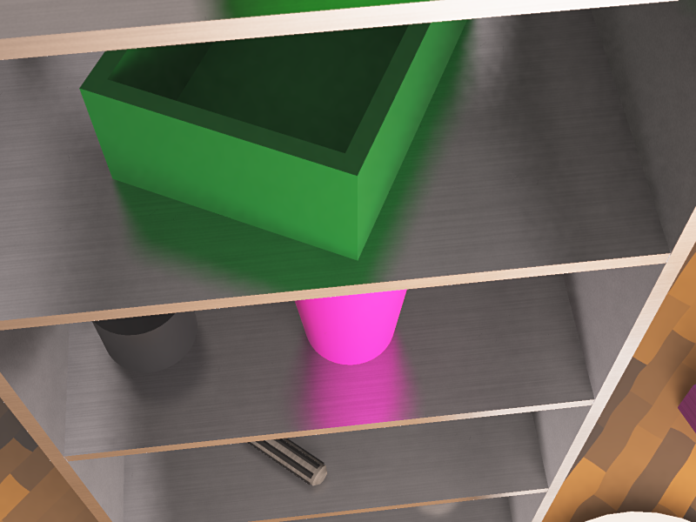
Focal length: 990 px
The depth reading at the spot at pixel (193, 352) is 20.9 inches.
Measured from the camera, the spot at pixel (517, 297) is 21.5 inches away.
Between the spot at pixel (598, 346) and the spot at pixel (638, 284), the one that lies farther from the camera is the spot at pixel (598, 346).
